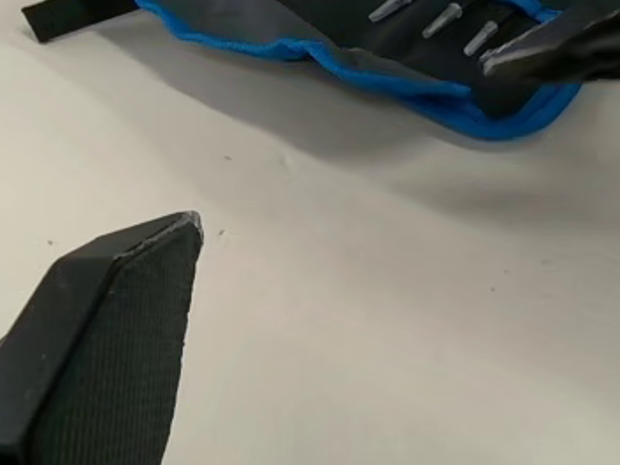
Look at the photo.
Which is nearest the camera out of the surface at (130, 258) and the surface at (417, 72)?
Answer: the surface at (130, 258)
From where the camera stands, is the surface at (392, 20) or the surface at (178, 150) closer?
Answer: the surface at (178, 150)
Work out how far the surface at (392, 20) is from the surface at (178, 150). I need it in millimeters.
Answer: 99 millimeters
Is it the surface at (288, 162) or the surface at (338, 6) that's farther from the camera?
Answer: the surface at (338, 6)
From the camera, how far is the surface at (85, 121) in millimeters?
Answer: 226 millimeters
